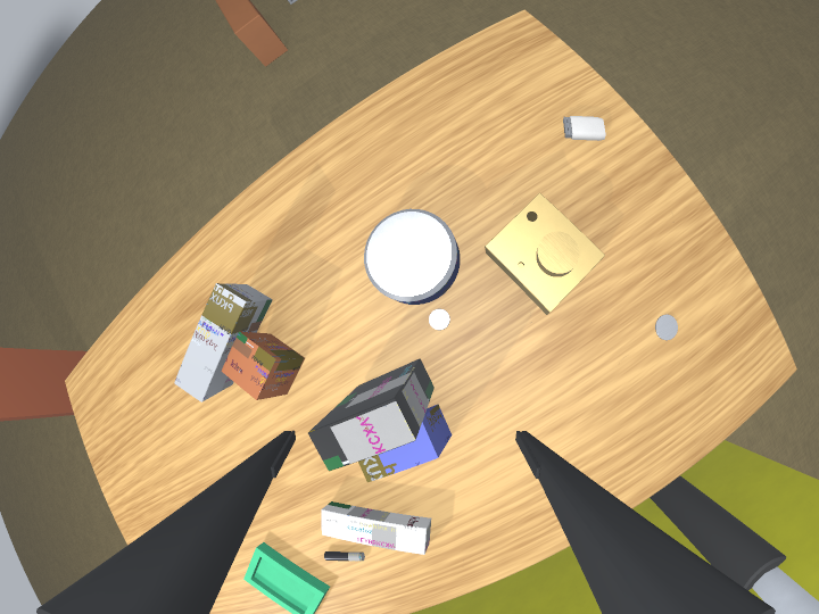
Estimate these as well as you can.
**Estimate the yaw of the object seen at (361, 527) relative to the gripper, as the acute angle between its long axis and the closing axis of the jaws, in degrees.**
3

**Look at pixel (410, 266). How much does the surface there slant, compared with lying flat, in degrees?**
0

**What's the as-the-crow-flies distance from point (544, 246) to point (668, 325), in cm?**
14.7

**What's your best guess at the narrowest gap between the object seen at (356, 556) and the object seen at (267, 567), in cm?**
3.8

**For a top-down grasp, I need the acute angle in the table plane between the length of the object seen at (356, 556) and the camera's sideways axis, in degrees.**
11

